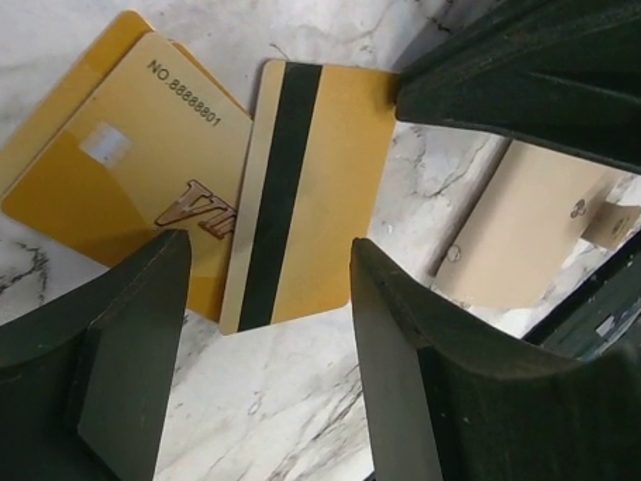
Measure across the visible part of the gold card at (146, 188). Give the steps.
True span ≈ 5.6 cm
Opposite edges: (107, 264), (205, 74)
Span in the image = √((205 − 107)² + (264 − 74)²) = 214 px
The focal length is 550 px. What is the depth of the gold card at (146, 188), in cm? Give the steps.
Distance = focal length × true span / span in the image = 550 × 5.6 / 214 = 14.4 cm
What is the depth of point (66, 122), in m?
0.123
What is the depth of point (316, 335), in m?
0.209
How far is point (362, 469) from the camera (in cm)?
27.9
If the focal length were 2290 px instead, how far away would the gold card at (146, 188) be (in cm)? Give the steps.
Distance = focal length × true span / span in the image = 2290 × 5.6 / 214 = 59.9 cm
